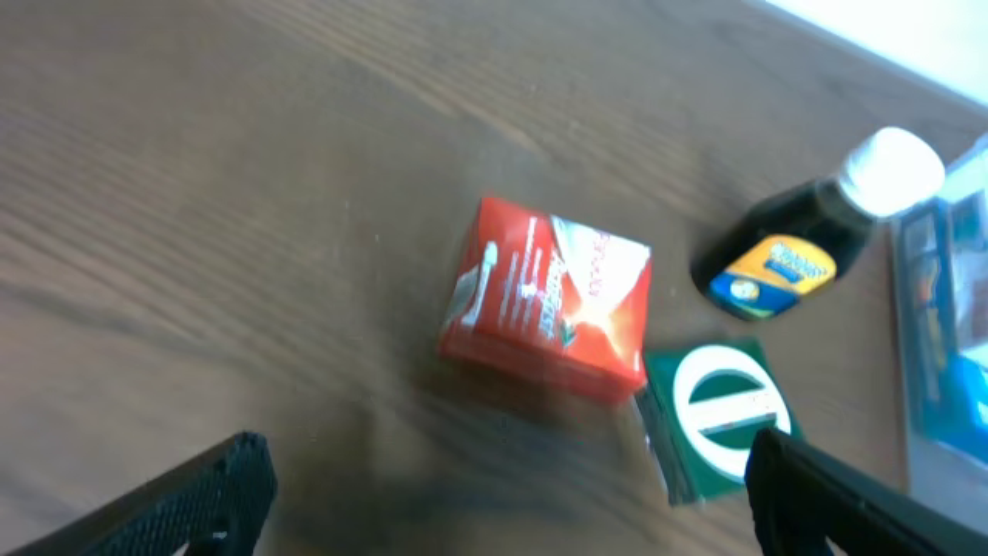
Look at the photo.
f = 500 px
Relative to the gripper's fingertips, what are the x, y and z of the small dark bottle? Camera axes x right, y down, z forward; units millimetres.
(135, -48, 133)
